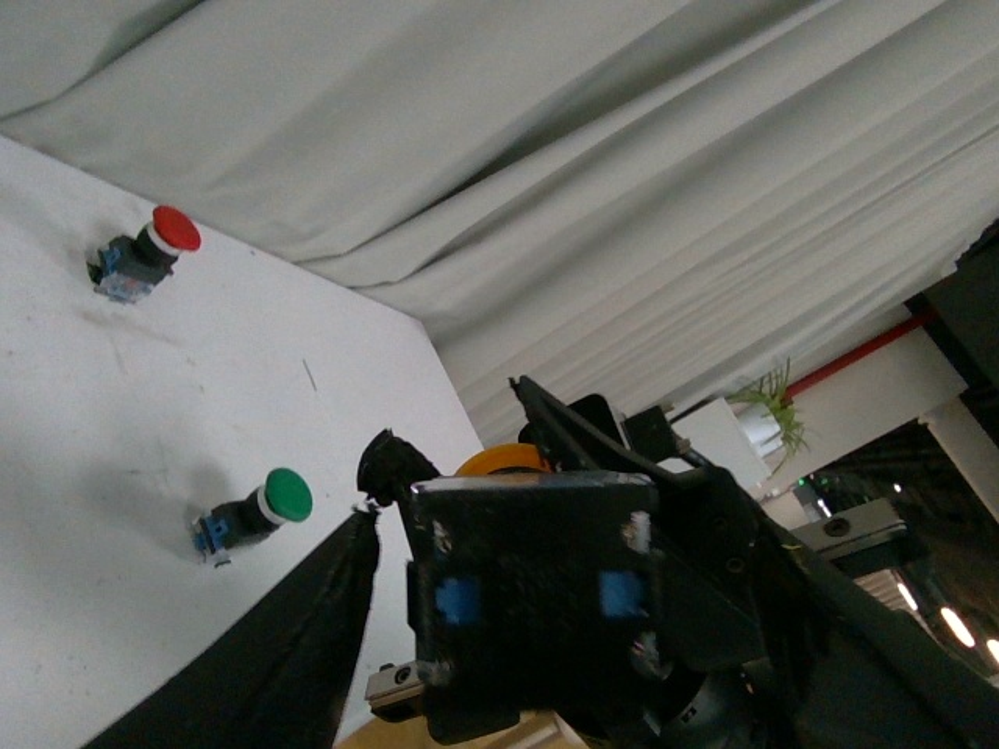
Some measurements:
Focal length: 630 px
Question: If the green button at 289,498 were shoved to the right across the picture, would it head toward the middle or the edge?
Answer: The middle.

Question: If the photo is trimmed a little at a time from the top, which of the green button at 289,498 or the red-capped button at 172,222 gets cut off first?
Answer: The red-capped button.

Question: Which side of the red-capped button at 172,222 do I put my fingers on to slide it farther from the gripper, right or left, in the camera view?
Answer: Right.

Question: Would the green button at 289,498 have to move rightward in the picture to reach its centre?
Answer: Yes.

